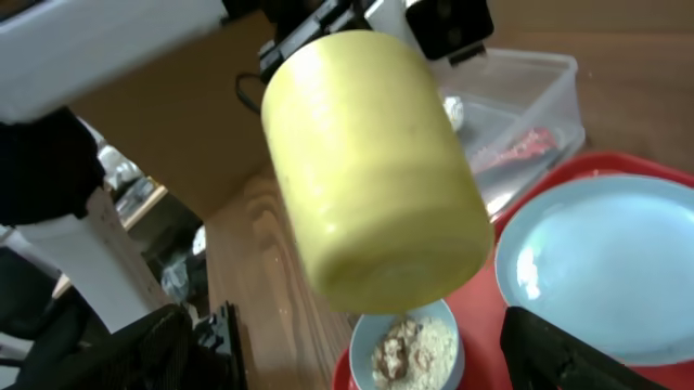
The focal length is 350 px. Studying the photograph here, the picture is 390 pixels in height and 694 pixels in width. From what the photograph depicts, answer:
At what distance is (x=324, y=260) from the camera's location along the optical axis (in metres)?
0.10

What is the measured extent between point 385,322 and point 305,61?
0.34 m

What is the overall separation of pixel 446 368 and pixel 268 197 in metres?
0.57

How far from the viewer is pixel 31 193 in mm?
262

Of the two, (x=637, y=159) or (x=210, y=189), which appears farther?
(x=210, y=189)

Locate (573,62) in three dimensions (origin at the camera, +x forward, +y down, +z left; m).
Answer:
(0.361, -0.137, -0.238)

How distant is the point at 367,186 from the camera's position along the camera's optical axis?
0.09 meters

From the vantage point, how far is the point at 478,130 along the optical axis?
0.54 meters

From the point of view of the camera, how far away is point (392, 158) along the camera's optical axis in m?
0.10

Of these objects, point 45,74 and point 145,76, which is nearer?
point 45,74

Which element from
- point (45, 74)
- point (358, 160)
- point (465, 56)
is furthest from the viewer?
point (45, 74)

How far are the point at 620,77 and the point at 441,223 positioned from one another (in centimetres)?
50.7

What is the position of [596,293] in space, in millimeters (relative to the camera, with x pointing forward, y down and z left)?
(311, 88, -226)

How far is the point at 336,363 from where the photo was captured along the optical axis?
429mm

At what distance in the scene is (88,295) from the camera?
335mm

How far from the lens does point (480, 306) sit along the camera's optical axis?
36.7 centimetres

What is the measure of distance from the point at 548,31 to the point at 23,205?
73.4cm

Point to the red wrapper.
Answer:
(521,146)
